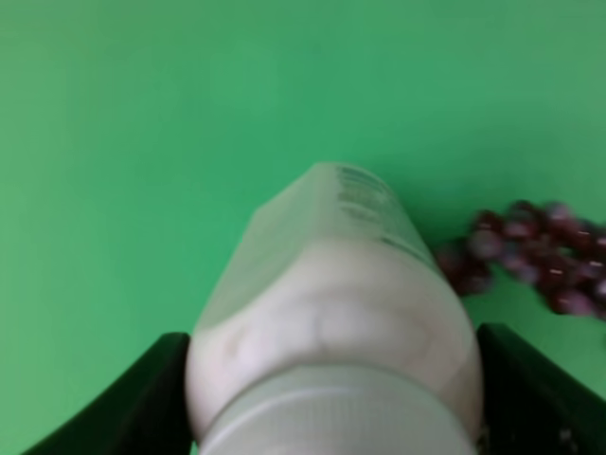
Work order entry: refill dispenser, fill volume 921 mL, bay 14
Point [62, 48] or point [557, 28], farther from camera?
point [557, 28]
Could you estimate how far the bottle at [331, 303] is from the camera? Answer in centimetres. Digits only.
9.4
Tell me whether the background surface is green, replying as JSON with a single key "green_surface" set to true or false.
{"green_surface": true}
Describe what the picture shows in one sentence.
A whitish bottle-like container is seen up close between dark gripper fingers above a green surface, with a cluster of dark red, grape-like beads to its right.
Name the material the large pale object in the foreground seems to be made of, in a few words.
Smooth, glossy plastic
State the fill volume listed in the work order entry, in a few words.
921 mL
